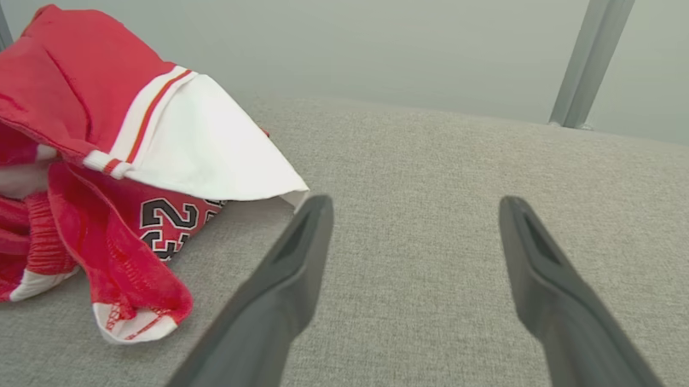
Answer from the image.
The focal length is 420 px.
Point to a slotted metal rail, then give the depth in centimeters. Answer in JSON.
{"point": [609, 12], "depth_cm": 60.9}
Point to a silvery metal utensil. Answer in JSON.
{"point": null}
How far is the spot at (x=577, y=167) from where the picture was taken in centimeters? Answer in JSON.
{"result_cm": 34.7}
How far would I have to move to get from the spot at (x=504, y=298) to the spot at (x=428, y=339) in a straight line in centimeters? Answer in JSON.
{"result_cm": 5.4}
